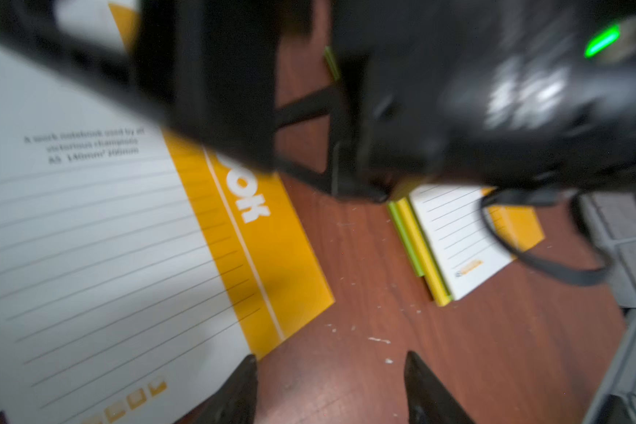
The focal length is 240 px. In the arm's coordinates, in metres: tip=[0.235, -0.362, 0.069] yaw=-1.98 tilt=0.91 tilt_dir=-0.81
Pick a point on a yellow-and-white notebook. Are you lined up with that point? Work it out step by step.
Yellow-and-white notebook: at (155, 273)
Spot straight below the gripper: (288, 345)
Error right in the image ≈ -0.074 m
Error up in the image ≈ 0.035 m
Image right, in the arm's axes = (cos(yaw), sin(yaw)) = (cos(-1.98), sin(-1.98)) = (-0.398, -0.917)
Image up, in the arm's axes = (-sin(yaw), cos(yaw)) = (0.917, -0.398)
Move = error right × image right + error up × image up = -0.074 × (-0.398, -0.917) + 0.035 × (0.917, -0.398) = (0.062, 0.054) m
Target = tip + move = (0.235, -0.362) + (0.062, 0.054) = (0.297, -0.308) m
Length of the move = √(0.062² + 0.054²) = 0.082 m
Lined up (within 0.02 m)? 0.082 ≥ 0.02, so no
